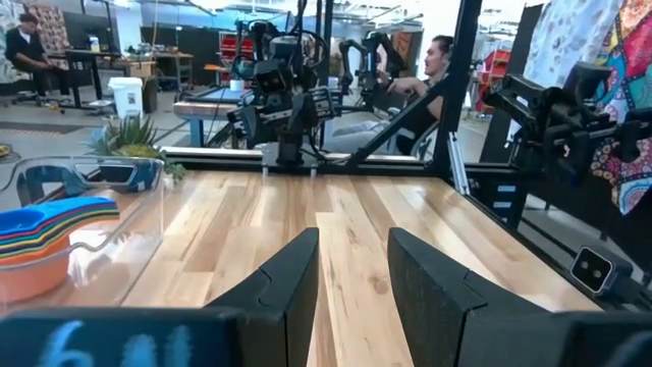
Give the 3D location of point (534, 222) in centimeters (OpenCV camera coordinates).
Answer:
(169.2, 29.9, 268.5)

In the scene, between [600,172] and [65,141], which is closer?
[600,172]

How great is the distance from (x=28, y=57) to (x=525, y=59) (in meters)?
5.883

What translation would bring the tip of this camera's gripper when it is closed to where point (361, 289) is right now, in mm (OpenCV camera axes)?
(28, 101, 275)

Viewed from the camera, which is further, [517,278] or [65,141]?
[65,141]

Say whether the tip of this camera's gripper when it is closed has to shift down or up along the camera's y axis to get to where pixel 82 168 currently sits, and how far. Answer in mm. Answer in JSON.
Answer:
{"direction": "up", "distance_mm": 49}

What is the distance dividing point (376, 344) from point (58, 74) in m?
5.798

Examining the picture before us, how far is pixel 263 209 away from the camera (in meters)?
0.570

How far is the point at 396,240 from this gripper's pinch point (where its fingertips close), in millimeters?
17

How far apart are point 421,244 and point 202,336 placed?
0.069m

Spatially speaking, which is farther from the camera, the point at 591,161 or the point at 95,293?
the point at 591,161

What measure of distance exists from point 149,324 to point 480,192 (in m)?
0.877

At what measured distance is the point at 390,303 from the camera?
365 mm

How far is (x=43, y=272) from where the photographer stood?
0.325 metres

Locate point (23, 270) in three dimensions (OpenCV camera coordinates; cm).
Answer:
(-29.0, 8.0, 31.1)

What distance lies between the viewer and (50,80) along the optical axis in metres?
4.446

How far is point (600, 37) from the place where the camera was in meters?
2.312

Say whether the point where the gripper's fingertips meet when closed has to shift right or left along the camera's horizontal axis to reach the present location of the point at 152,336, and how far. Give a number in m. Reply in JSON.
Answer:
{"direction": "left", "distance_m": 0.029}

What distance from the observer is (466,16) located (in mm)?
660

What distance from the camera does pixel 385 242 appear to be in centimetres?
49.0

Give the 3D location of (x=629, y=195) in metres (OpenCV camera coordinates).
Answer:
(1.841, 0.055, 1.996)

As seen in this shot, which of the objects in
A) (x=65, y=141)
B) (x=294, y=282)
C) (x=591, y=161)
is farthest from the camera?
(x=65, y=141)

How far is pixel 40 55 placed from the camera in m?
4.290

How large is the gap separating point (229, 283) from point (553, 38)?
11.111 ft

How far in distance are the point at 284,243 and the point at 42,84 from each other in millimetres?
5710

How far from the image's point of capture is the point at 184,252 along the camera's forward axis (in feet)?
1.416

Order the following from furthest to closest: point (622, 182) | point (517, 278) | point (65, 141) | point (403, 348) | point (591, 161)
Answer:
point (65, 141) > point (622, 182) > point (591, 161) > point (517, 278) > point (403, 348)
